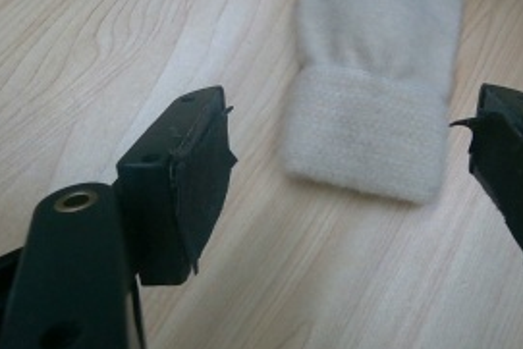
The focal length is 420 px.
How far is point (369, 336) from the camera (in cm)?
17.3
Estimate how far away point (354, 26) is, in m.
0.22
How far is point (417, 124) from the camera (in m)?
0.20
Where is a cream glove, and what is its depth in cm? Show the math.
Location: (379, 56)
Opposite edges: (298, 37), (453, 57)
Size in the image = sqrt((453 - 298)^2 + (57 - 37)^2) = 156 px
True size: about 8.4 cm
Distance from the camera = focal length * true size / size in the image = 420 * 8.4 / 156 = 22.6 cm
